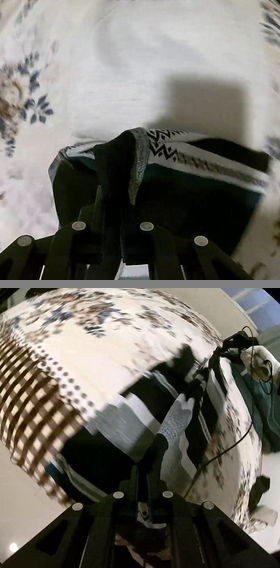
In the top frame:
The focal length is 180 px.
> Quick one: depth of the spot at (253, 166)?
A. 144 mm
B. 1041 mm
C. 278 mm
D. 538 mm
A. 144 mm
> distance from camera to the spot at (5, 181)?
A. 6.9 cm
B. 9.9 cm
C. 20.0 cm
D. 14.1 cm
C. 20.0 cm
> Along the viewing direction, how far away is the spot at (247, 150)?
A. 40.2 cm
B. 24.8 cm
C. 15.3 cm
C. 15.3 cm
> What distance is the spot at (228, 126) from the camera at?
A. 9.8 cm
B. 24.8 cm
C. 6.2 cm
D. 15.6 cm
D. 15.6 cm
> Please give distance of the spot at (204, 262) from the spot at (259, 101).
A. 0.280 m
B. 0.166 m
B. 0.166 m
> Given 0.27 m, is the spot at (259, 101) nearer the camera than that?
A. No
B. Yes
B. Yes
